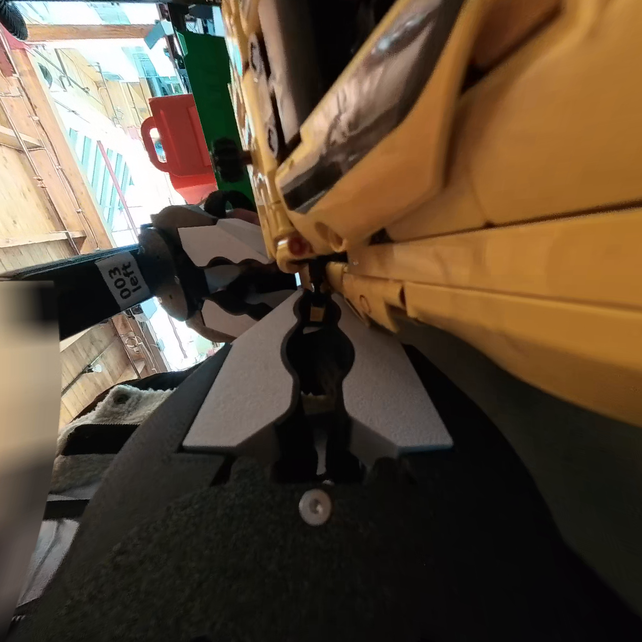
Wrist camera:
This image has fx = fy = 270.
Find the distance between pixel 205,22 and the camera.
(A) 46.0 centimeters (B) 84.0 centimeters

B

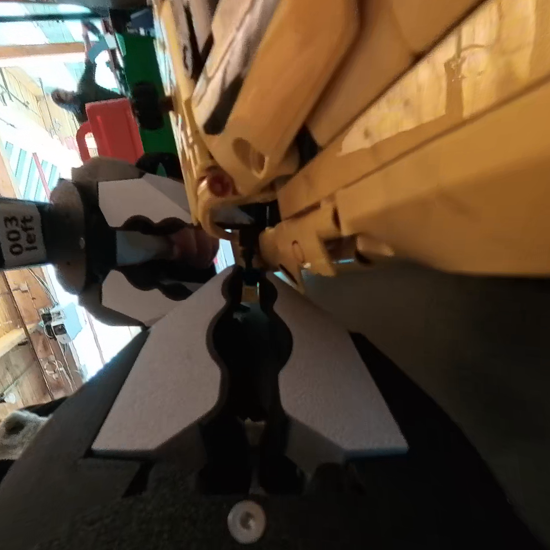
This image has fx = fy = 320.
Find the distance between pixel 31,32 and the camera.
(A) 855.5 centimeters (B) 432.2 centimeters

B

